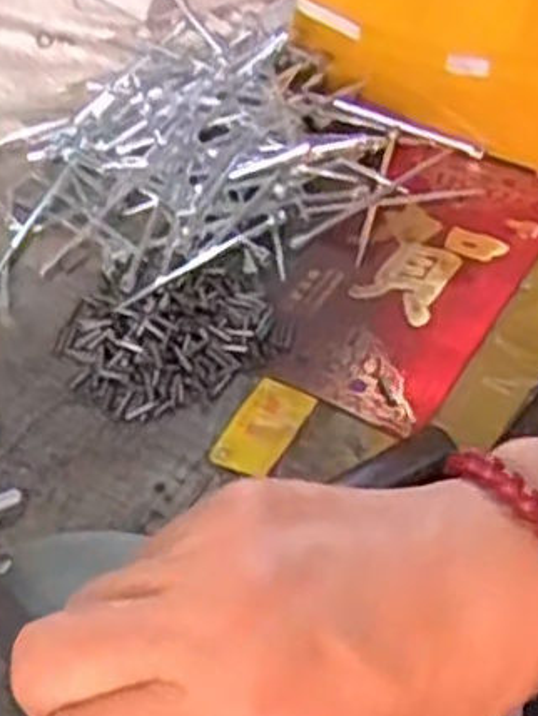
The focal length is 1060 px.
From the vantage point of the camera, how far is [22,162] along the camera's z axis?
504 mm

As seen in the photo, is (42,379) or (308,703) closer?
(308,703)

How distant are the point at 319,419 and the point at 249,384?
3.3 cm

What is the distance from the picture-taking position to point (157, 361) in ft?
1.37

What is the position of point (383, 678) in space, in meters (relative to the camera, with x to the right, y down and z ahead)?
(0.027, 0.075, 0.244)

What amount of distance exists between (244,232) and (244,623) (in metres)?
0.26

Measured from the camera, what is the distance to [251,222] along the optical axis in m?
0.47

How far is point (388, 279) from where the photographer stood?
0.45 m

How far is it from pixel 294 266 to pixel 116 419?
11.1cm

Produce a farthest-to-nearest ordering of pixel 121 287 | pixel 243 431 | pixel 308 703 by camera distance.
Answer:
1. pixel 121 287
2. pixel 243 431
3. pixel 308 703

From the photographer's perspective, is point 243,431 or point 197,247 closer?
point 243,431

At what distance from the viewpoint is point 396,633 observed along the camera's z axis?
248mm

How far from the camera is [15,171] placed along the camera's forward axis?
19.71 inches

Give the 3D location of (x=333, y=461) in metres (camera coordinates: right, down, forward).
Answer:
(0.024, 0.039, 0.396)

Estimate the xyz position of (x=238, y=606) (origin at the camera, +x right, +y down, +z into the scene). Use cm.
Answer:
(-0.7, 5.9, 24.7)

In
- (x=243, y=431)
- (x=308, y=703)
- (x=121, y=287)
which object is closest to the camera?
(x=308, y=703)

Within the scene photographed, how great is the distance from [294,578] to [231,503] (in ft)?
0.10

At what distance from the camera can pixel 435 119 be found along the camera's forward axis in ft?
1.71

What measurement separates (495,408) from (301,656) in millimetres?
191

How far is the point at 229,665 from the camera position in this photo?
0.793 feet

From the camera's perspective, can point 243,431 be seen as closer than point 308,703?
No

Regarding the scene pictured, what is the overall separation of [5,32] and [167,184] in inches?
6.07

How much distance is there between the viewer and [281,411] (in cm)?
41.1
